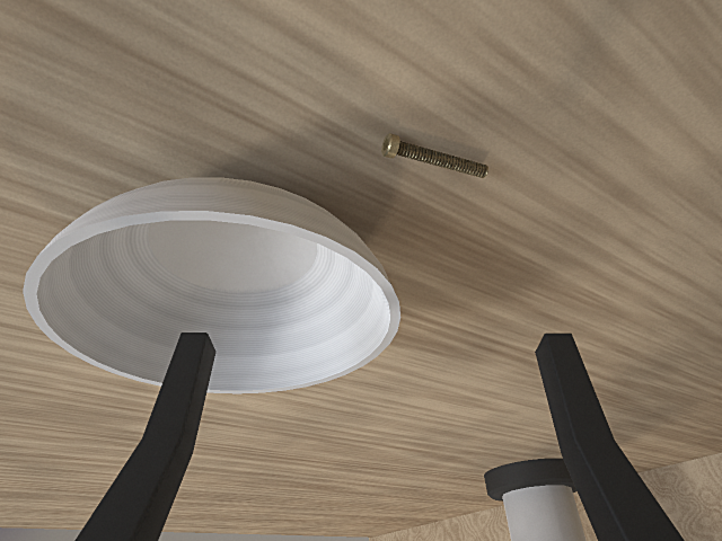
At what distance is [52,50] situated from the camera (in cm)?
10.7

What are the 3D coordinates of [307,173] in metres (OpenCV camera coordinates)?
(-0.015, -0.028, 0.140)

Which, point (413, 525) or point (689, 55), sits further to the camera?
point (413, 525)

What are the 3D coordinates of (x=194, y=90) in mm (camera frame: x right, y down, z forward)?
(-40, -43, 117)

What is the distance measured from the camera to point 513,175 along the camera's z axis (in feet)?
0.478

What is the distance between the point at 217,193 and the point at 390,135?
4.8 cm

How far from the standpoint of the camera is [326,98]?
121mm

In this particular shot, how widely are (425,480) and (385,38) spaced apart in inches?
18.08

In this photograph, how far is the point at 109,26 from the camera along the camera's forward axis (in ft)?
0.339

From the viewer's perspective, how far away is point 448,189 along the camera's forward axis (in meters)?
0.149

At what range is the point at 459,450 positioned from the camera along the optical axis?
0.397 metres

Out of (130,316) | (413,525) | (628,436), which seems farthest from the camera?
(413,525)

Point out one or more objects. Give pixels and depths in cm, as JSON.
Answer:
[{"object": "bowl", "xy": [214, 286], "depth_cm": 17.8}, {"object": "bolt", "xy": [431, 157], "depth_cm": 13.2}]

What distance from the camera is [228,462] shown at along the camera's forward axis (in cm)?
38.8

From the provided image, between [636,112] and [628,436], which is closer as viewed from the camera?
[636,112]

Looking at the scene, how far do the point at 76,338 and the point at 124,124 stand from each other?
2.69 inches

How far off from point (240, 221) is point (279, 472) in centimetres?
37.1

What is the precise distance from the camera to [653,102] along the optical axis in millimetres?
127
